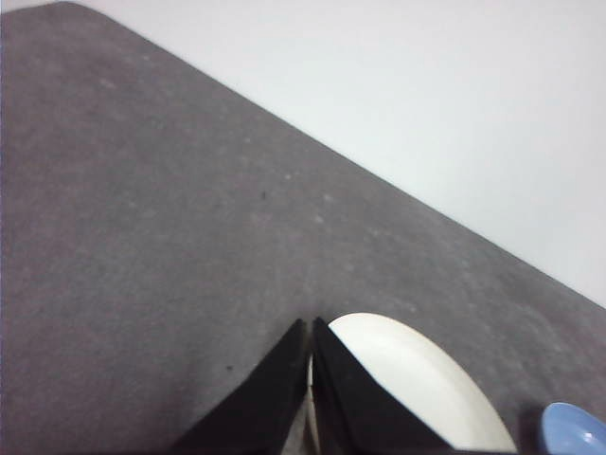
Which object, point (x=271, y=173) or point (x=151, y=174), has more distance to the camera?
point (x=271, y=173)

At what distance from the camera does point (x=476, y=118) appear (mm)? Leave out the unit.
710

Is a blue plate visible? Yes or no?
yes

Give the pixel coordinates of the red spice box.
not in this picture

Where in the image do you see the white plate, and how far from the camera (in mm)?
(x=407, y=380), 383 mm

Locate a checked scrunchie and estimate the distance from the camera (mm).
not in view

